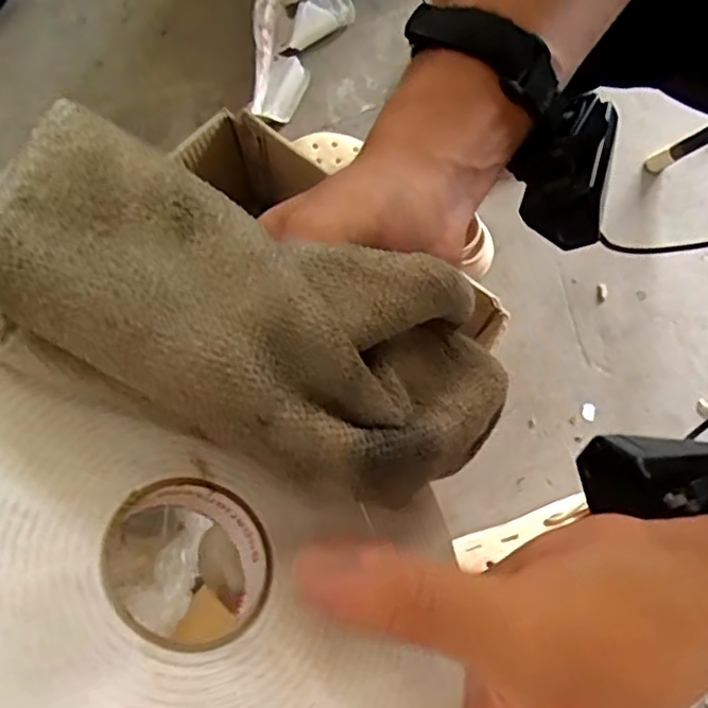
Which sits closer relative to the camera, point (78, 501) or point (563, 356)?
point (78, 501)

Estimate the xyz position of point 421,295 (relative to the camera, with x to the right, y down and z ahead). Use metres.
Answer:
(0.019, -0.016, 0.187)

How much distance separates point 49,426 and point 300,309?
0.221 feet

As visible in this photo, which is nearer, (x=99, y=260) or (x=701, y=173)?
(x=99, y=260)

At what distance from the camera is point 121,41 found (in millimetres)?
969

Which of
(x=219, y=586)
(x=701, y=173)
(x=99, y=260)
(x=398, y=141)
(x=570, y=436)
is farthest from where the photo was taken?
(x=701, y=173)

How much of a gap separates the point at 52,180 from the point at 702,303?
0.908 meters

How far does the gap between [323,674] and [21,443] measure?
0.299 feet

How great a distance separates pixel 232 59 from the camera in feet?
3.766

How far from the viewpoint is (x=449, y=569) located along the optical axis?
0.559 feet

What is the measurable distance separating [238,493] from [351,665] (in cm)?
5.2

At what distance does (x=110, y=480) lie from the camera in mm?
166

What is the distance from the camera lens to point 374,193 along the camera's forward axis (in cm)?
21.6

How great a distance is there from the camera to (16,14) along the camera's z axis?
0.981m

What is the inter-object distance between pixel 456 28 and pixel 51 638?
0.777 feet

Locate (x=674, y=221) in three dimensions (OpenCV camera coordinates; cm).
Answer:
(46.3, -19.2, 97.0)

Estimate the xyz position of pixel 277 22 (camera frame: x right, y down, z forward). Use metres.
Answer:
(-0.116, -0.501, 1.008)

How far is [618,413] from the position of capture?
34.08 inches

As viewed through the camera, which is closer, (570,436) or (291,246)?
(291,246)

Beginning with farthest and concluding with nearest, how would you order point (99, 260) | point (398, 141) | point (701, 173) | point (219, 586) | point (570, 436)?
1. point (701, 173)
2. point (570, 436)
3. point (398, 141)
4. point (219, 586)
5. point (99, 260)

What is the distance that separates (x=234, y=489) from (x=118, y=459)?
0.031 meters

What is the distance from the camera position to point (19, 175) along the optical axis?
15.6 centimetres

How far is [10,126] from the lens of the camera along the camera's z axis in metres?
1.036
